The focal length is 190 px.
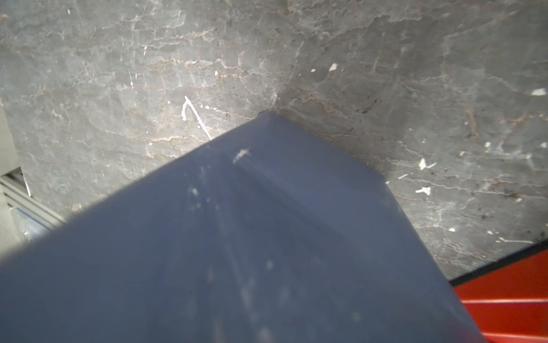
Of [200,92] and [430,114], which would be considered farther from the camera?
[200,92]

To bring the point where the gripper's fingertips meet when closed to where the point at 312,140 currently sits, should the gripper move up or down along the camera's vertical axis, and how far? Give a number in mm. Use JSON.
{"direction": "up", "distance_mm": 79}

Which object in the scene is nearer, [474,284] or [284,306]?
[284,306]

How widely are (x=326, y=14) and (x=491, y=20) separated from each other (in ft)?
0.35

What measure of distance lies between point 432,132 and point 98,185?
0.45 meters

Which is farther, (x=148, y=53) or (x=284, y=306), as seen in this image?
(x=148, y=53)

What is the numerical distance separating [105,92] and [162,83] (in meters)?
0.09

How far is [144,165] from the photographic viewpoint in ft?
0.88

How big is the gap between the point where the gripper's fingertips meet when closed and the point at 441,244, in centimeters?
19.9

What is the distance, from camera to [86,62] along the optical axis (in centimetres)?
23.6

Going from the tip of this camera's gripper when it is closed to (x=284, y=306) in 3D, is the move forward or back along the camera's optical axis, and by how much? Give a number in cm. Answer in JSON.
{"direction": "back", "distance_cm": 3.3}

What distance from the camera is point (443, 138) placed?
158 mm

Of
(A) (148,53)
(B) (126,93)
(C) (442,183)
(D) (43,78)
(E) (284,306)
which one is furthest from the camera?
(D) (43,78)

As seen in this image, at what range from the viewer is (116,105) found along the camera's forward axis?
0.24 metres

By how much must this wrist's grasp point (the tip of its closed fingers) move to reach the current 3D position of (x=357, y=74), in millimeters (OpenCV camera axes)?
(77, -126, 64)

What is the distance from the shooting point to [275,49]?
17.0cm

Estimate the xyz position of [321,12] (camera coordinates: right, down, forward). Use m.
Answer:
(0.046, -0.117, 0.152)

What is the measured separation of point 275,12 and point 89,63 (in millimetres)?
236

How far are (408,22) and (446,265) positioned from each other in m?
0.21

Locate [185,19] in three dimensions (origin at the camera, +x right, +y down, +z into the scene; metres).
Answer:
(-0.075, -0.136, 0.183)

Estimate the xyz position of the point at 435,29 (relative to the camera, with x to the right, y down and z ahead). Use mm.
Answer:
(122, -95, 137)

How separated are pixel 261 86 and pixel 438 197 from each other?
19.0 cm

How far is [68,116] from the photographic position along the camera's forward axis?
0.916 feet

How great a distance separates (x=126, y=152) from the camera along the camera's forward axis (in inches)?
10.64

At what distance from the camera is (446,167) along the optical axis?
0.541 ft

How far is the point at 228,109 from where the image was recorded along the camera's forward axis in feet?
0.67

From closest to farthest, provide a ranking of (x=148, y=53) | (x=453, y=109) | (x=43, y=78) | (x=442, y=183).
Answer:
(x=453, y=109) < (x=442, y=183) < (x=148, y=53) < (x=43, y=78)
